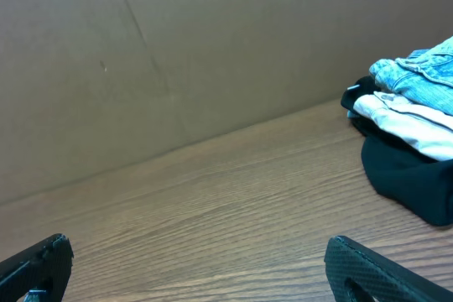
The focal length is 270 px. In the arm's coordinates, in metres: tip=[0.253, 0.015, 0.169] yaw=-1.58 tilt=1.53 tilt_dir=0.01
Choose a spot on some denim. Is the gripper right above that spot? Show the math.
Denim: pixel (427, 76)
Going straight down, the gripper lands: below the image
Error right in the image ~ 0.281 m
Error up in the image ~ 0.296 m
Image right, in the arm's axes = (cos(yaw), sin(yaw)) = (cos(-1.58), sin(-1.58)) = (-0.009, -1.000)
Image up, in the arm's axes = (-sin(yaw), cos(yaw)) = (1.000, -0.009)
Move = error right * image right + error up * image up = 0.281 * (-0.009, -1.000) + 0.296 * (1.000, -0.009) = (0.293, -0.284) m
Goal = tip + move = (0.253, 0.015) + (0.293, -0.284) = (0.546, -0.269) m
Distance to move = sqrt(0.293**2 + (-0.284)**2) = 0.408 m
Lined up (within 0.02 m)? 0.408 >= 0.02, so no
